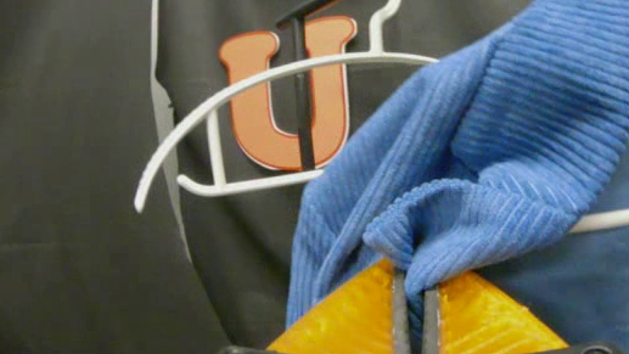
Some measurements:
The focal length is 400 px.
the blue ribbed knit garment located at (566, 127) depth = 97 millimeters
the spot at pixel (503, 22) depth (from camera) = 451 millimeters
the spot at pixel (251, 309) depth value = 834 millimeters
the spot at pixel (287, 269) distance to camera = 750 millimeters
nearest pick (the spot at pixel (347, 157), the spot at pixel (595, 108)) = the spot at pixel (595, 108)
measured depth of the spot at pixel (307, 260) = 162 millimeters
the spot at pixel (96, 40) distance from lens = 651 millimeters
